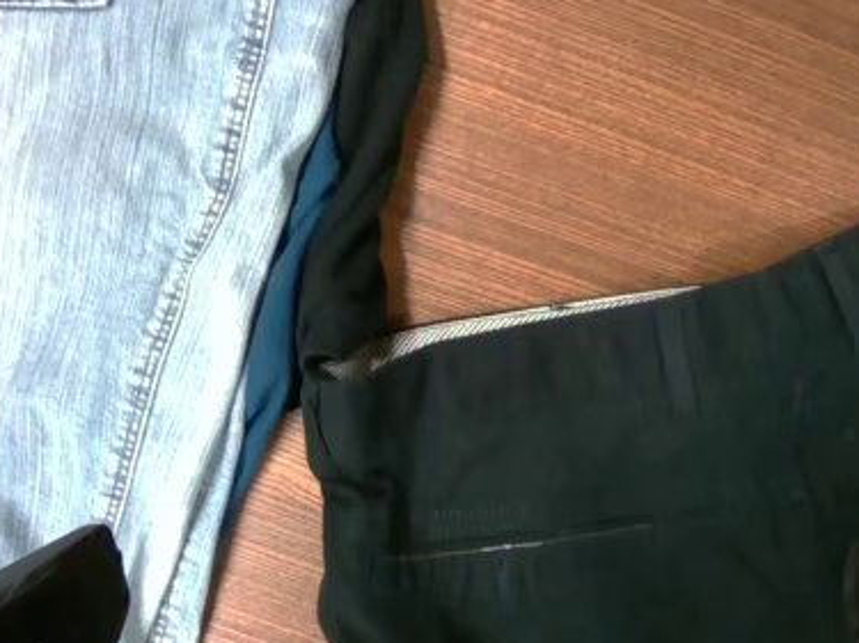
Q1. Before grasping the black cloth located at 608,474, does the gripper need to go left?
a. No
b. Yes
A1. a

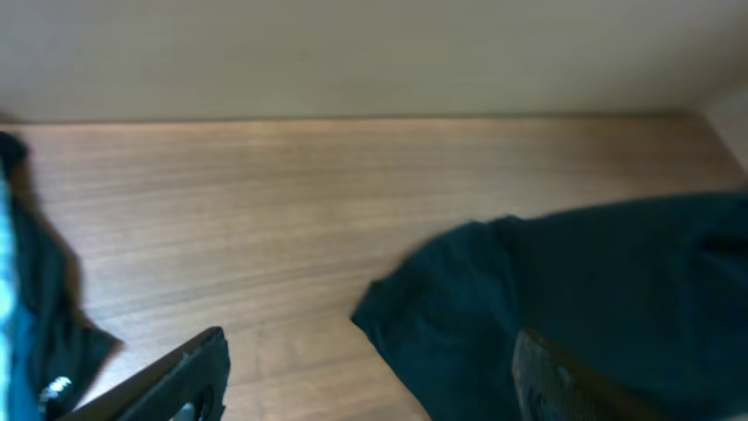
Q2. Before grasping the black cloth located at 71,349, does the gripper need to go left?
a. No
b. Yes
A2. b

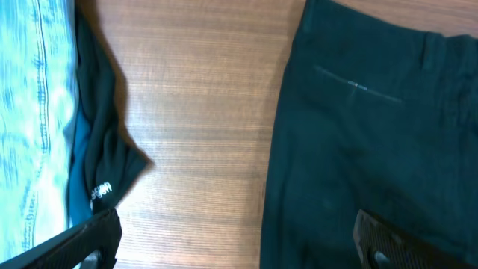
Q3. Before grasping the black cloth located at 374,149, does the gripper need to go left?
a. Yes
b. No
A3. b

